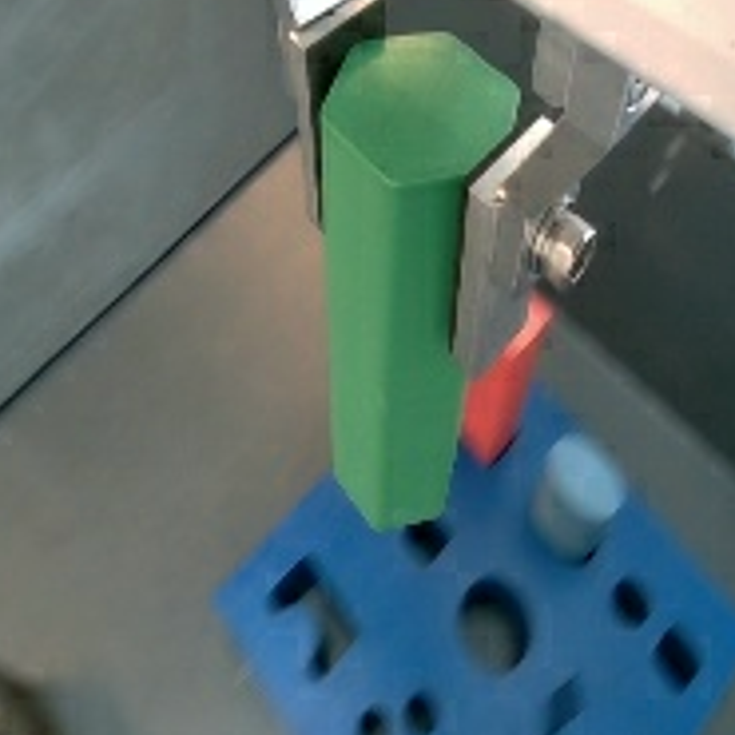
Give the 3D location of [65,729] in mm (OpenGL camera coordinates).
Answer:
(-192, -173, -393)

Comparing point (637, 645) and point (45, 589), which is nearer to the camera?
point (637, 645)

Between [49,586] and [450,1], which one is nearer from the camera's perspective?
[49,586]

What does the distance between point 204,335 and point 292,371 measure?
0.077 metres

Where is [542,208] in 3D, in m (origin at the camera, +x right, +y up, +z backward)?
(0.029, 0.020, -0.103)

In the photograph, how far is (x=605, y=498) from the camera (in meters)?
0.334

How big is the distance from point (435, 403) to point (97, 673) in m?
0.350

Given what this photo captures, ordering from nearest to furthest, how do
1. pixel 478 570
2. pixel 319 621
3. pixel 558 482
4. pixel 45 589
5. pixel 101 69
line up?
1. pixel 558 482
2. pixel 478 570
3. pixel 319 621
4. pixel 45 589
5. pixel 101 69

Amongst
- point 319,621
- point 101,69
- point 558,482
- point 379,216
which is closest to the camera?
point 379,216

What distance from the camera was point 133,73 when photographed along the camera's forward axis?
51.3 cm

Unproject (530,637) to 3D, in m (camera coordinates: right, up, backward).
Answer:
(0.096, -0.119, -0.360)

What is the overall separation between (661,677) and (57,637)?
1.252ft

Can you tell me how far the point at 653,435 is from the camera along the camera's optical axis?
0.455 metres

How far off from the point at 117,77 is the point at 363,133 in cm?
46.3

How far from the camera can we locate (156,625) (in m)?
0.416

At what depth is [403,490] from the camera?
17.0 centimetres

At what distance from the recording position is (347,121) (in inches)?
4.65

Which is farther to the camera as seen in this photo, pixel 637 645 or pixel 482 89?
pixel 637 645

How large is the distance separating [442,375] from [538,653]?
0.255 m

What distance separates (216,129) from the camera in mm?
549

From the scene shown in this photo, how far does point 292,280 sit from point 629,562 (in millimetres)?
304

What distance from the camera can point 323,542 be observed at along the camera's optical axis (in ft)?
1.256

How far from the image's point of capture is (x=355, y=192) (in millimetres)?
119
